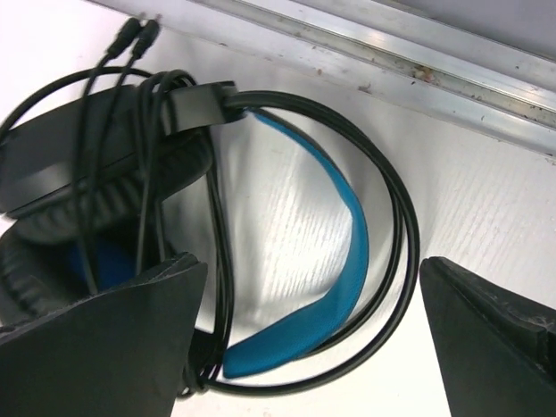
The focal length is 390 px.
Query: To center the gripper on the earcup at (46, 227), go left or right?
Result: left
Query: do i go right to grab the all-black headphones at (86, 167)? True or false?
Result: false
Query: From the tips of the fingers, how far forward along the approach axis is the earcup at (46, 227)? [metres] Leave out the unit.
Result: 0.022
